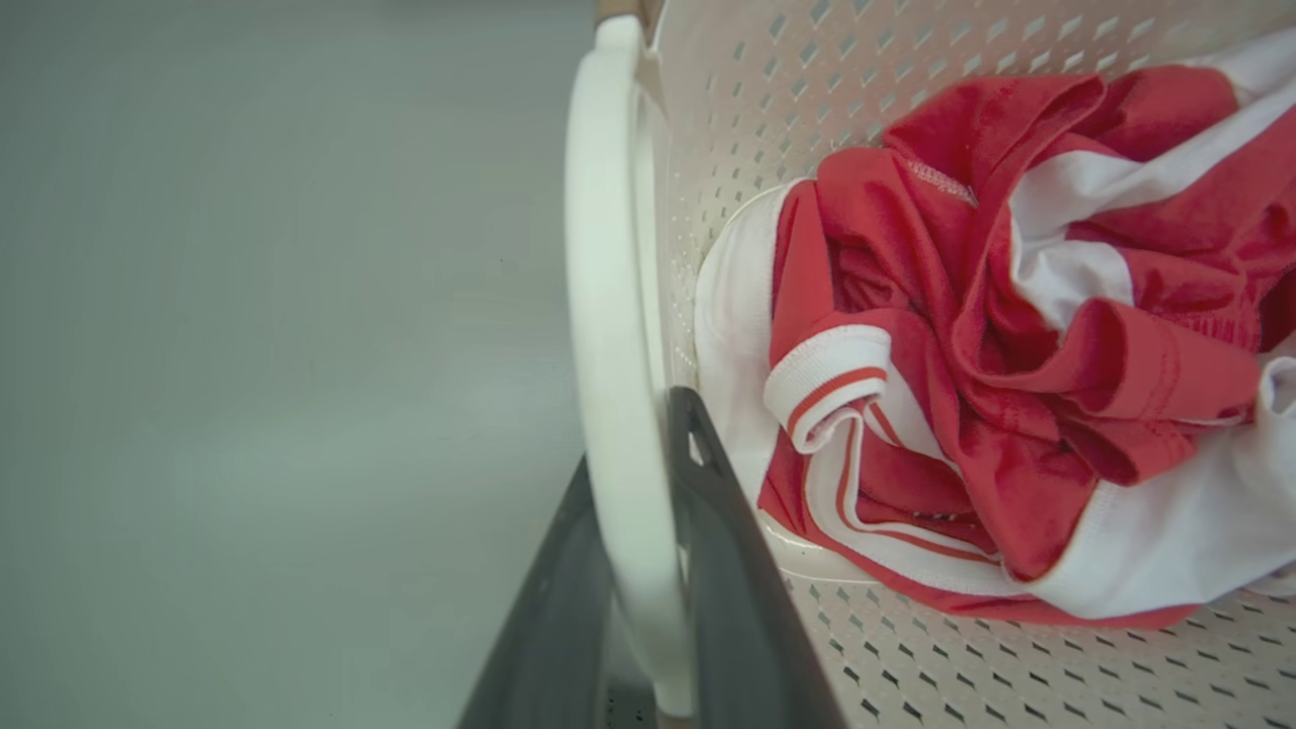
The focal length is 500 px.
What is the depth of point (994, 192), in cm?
16.3
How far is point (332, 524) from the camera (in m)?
0.34
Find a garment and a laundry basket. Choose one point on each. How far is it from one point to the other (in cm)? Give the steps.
Garment: at (1005, 421), depth ≈ 16.2 cm
Laundry basket: at (915, 669), depth ≈ 16.7 cm
Gap in the image plane ≈ 9.0 cm
Depth gap = 16.7 - 16.2 = 0.5 cm
Distance = √(gap in the image plane² + depth gap²) = √(9.0² + 0.5²) = 9.0 cm
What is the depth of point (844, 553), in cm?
18.7
